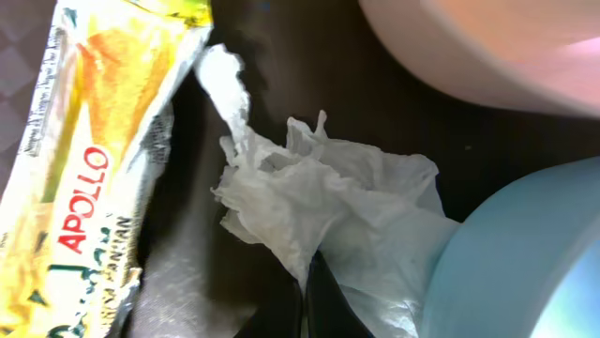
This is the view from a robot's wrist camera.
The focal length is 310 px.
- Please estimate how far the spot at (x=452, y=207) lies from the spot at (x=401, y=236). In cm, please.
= 2.1
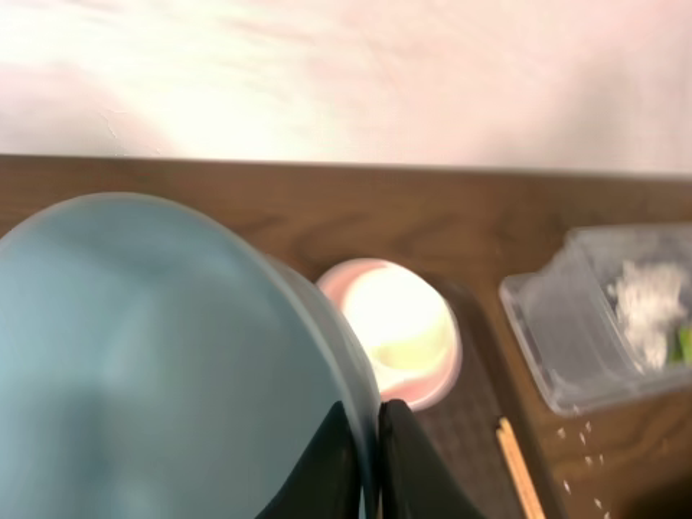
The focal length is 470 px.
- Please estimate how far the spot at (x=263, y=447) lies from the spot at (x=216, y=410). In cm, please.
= 1.7
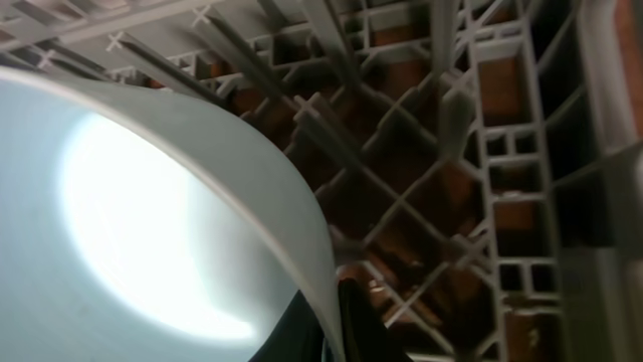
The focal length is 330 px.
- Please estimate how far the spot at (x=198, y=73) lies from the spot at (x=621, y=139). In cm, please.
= 24.8
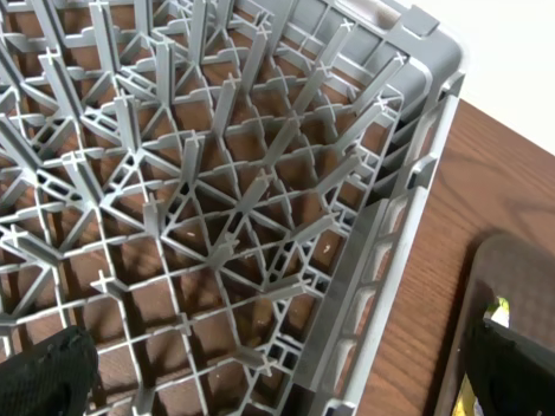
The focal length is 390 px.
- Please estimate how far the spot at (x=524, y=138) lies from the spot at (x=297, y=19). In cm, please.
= 31.3
